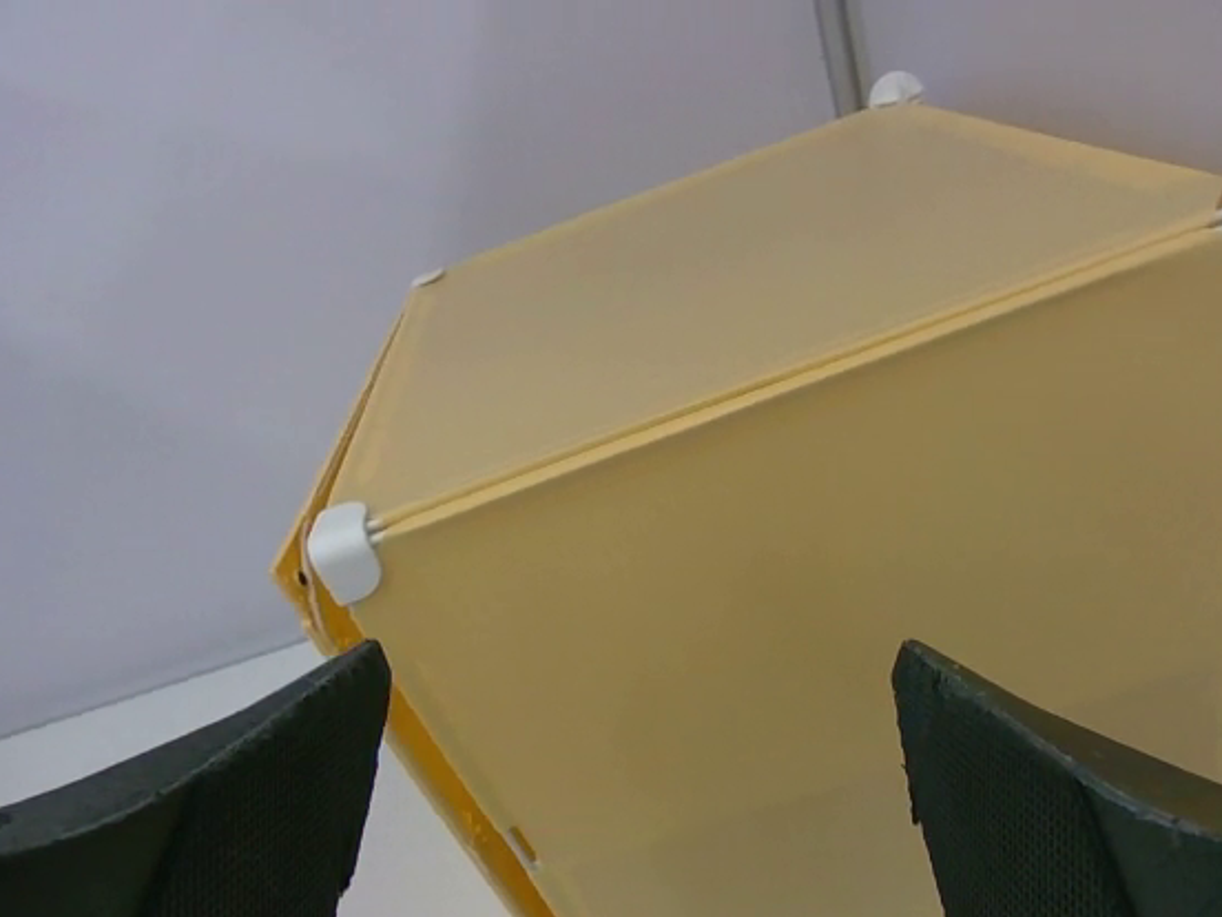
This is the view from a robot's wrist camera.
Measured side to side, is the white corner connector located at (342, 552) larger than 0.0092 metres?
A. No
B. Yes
B
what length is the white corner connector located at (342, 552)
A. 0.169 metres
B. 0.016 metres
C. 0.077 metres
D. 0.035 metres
D
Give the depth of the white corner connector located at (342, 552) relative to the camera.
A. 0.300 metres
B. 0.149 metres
A
